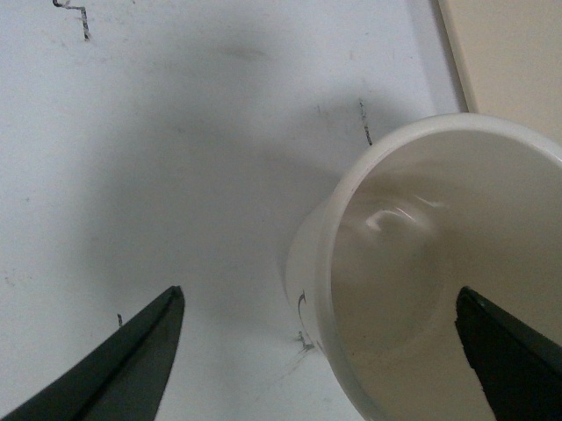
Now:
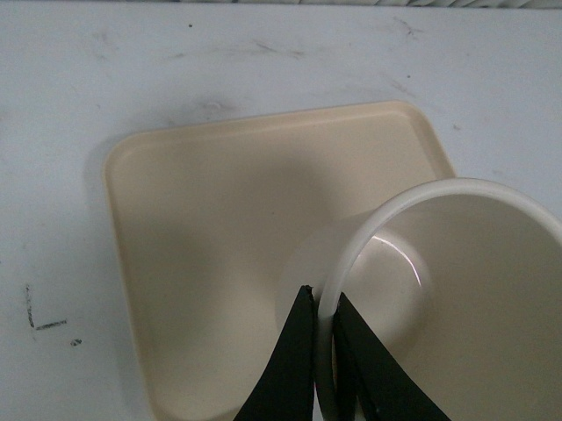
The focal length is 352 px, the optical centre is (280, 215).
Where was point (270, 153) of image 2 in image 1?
out of view
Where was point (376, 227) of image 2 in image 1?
moved
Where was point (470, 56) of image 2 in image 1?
out of view
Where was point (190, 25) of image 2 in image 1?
out of view
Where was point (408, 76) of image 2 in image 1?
out of view
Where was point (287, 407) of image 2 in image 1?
on the gripper
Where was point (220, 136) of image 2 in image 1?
out of view
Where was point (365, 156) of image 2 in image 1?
out of view
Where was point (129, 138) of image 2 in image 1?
out of view
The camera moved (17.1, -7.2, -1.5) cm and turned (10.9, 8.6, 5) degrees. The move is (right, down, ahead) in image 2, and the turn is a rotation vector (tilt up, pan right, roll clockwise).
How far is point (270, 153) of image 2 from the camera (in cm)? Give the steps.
Match in image 1: out of view, so can't triangulate
Depth ≈ 29.6 cm
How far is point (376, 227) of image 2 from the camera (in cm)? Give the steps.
Match in image 1: it moved, so can't triangulate
Depth ≈ 9.1 cm
